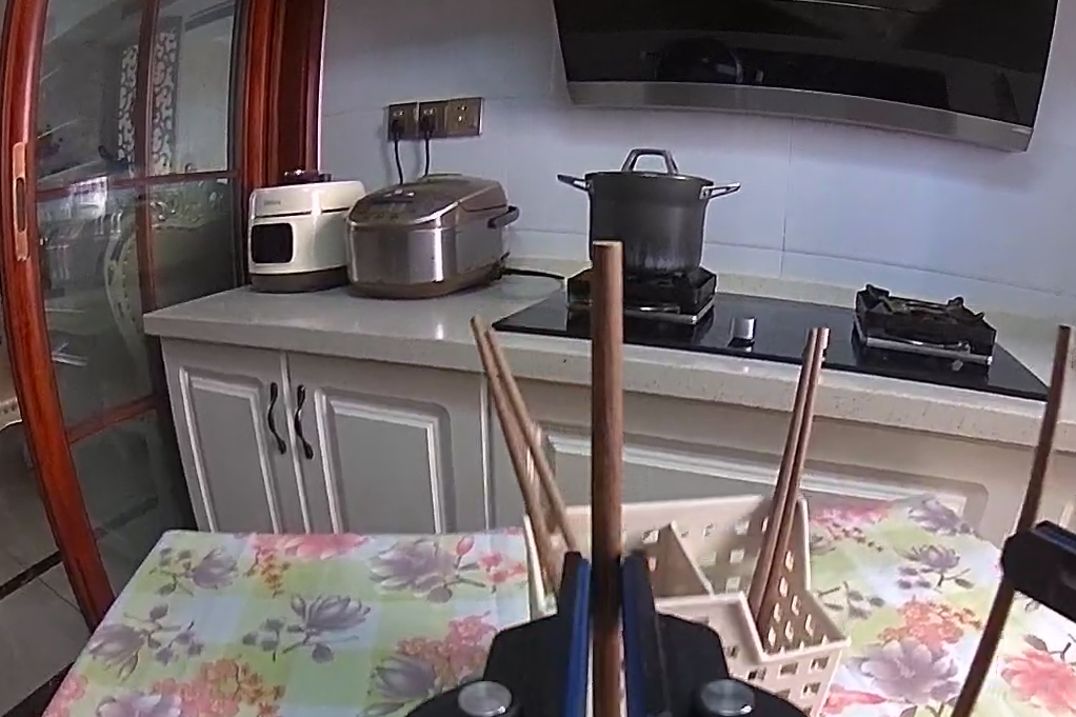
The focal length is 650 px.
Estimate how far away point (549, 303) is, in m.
1.07
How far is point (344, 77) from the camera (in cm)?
140.1
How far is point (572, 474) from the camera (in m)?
0.89
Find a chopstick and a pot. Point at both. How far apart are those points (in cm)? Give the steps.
Chopstick: pixel (781, 512), depth ≈ 33.4 cm
Pot: pixel (653, 213), depth ≈ 95.8 cm
Offset across the image ≈ 35.8 cm
Depth offset = 95.8 - 33.4 = 62.4 cm
Straight-line distance = √(offset across the image² + depth offset²) = √(35.8² + 62.4²) = 71.9 cm
